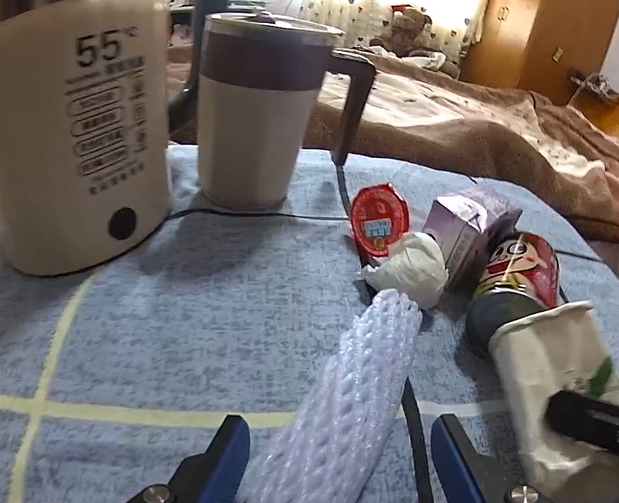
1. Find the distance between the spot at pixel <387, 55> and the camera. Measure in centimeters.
210.2 cm.
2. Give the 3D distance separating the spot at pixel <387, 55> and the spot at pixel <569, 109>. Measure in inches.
45.0 in.
